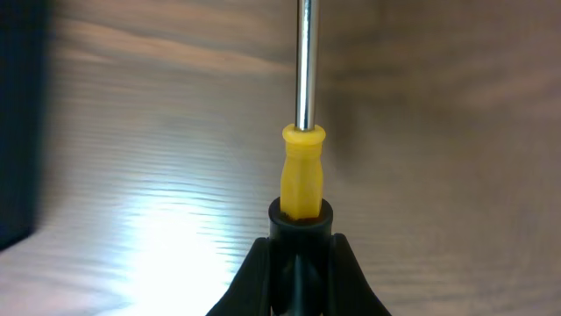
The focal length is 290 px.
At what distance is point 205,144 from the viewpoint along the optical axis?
20.8 centimetres

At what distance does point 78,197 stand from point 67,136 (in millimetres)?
46

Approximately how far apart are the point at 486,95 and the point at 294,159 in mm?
206

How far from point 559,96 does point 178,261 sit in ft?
1.03

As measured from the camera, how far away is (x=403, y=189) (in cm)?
21.8

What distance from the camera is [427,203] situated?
0.22 metres

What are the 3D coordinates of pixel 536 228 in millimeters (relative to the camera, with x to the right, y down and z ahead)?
(207, 58, 226)

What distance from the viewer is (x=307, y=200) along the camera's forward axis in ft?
0.26

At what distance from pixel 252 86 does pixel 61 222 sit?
0.18 metres

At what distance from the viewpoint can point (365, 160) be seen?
214 mm

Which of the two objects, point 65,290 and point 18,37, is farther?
point 65,290

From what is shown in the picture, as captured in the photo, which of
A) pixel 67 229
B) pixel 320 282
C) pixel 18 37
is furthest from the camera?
pixel 67 229

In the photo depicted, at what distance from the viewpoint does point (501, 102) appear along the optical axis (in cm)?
21.2

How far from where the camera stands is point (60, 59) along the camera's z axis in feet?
0.65

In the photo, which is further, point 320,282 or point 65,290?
point 65,290

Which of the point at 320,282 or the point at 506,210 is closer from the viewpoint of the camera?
the point at 320,282

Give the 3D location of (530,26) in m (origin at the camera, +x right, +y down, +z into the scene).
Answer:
(0.184, -0.094, 0.205)

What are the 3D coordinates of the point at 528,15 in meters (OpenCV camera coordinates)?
(0.181, -0.102, 0.204)

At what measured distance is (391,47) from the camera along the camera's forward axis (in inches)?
8.01

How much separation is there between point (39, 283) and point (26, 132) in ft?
0.38

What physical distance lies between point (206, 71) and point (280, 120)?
2.49 inches

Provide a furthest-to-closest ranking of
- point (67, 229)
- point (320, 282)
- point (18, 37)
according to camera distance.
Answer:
point (67, 229) → point (18, 37) → point (320, 282)

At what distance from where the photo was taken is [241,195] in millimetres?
214
